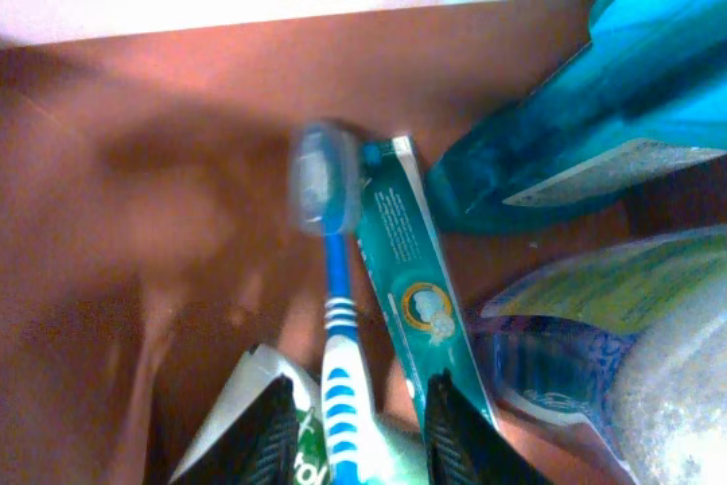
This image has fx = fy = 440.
Prompt: Measured only along the gripper's pointing direction, how far away from the fingertips is the toothbrush at <326, 183> in mm?
Response: 65 mm.

Prompt: fingertips to the teal bottle under 100 mm? Yes or no?
Response: Yes.

Prompt: Identify whether the toothbrush at <326, 183> is left or right of the gripper in the image.
Response: Left.

